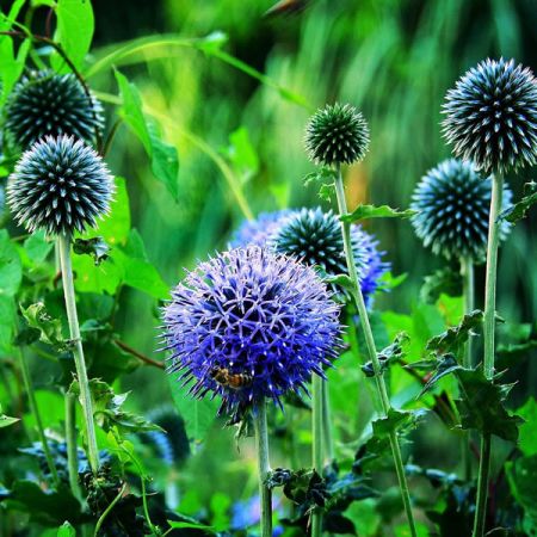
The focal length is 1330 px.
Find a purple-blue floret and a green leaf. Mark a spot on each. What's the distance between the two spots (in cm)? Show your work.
Purple-blue floret: pixel (251, 327), depth ≈ 41.0 cm
Green leaf: pixel (149, 136), depth ≈ 50.2 cm
Difference across the image ≈ 7.9 cm
Depth difference = 50.2 − 41.0 = 9.2 cm
Total distance = √(difference across the image² + depth difference²) = √(7.9² + 9.2²) = 12.1 cm
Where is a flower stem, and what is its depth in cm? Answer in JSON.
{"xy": [79, 351], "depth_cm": 42.1}
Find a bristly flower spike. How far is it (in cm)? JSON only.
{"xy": [60, 186], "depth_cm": 45.0}
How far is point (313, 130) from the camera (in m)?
0.449
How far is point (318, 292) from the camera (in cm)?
42.6
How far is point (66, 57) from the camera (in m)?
0.498
